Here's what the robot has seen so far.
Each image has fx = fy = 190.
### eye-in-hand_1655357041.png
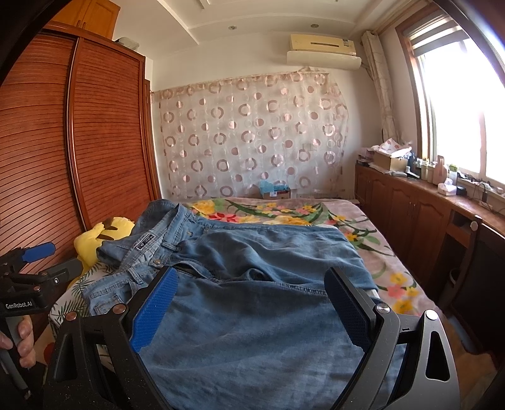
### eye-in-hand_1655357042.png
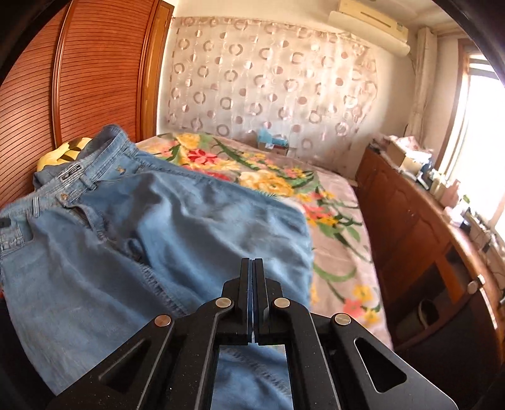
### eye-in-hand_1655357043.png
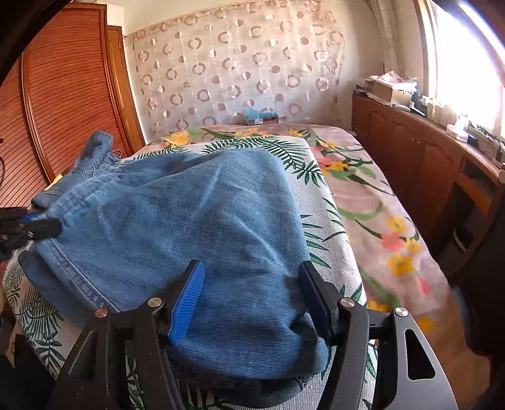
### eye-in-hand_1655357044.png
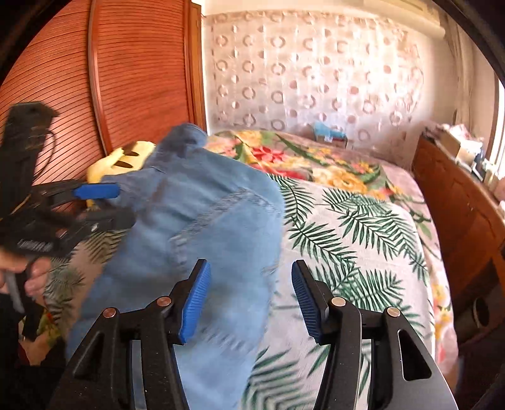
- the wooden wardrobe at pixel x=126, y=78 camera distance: 0.62 m
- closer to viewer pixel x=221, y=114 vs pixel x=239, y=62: pixel x=239, y=62
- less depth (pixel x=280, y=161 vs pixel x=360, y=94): pixel x=280, y=161
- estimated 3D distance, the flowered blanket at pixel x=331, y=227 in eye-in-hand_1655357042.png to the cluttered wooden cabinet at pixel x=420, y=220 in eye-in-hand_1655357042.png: 0.82 m
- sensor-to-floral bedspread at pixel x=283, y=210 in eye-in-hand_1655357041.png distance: 1.12 m
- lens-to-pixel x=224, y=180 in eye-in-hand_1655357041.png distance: 2.22 m
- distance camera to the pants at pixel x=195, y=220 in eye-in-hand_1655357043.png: 0.14 m
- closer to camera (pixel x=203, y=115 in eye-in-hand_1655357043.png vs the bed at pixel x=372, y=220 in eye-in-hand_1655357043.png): the bed at pixel x=372, y=220 in eye-in-hand_1655357043.png
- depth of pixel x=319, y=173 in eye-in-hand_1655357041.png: 2.04 m
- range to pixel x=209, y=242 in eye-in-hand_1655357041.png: 0.35 m
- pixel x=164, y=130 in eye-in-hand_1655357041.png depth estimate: 2.17 m
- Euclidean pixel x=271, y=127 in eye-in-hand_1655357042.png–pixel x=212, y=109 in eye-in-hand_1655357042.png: 0.63 m
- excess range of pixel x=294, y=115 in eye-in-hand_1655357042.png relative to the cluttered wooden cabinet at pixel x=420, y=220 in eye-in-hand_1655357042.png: 0.83 m
